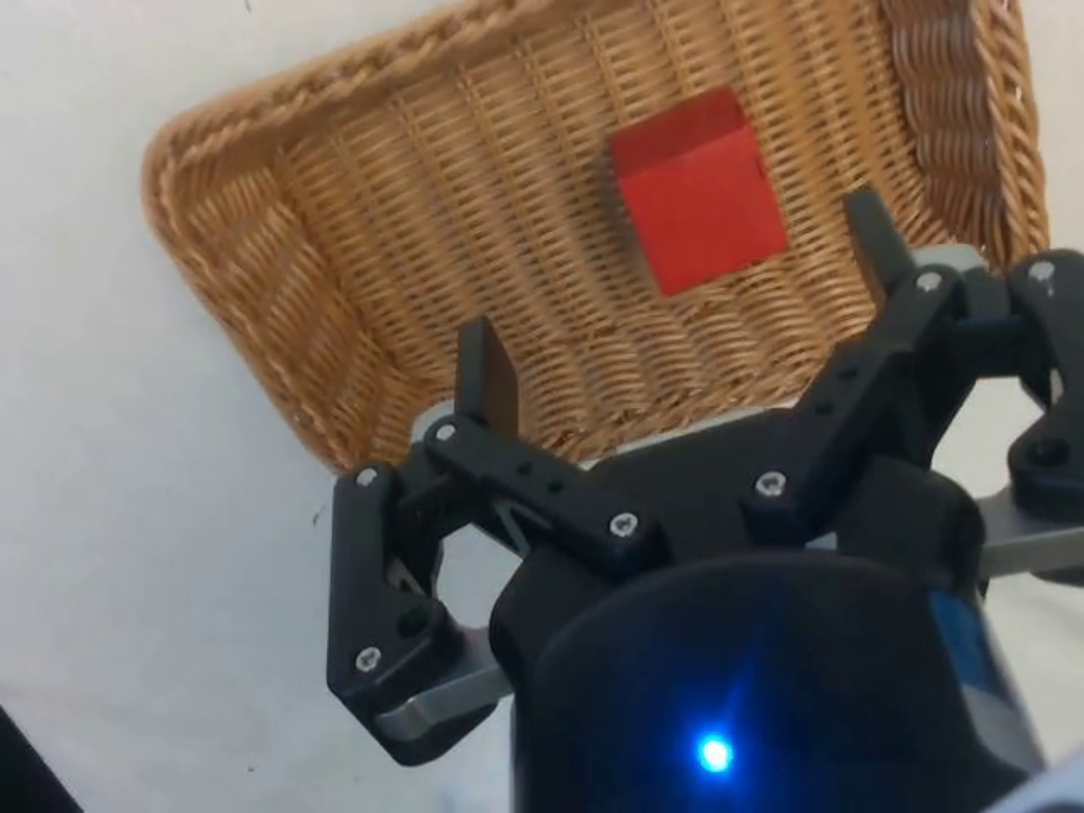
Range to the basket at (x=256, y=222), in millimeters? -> 405 millimeters
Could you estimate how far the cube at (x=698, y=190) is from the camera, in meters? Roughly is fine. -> 0.36 meters
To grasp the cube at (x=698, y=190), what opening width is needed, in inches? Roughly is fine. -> 2 inches
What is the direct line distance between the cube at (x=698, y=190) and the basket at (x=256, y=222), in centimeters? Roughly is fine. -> 17 centimeters
